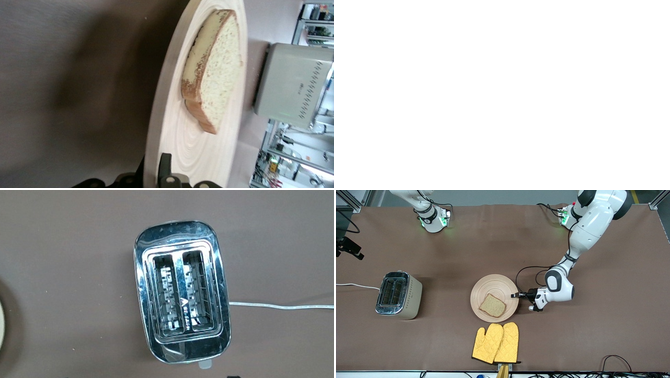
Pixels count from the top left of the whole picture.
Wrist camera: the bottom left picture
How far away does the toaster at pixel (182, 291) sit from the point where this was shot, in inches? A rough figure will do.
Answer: about 18 inches
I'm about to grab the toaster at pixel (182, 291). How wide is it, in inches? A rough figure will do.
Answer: about 6 inches
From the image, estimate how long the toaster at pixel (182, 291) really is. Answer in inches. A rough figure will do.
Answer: about 10 inches
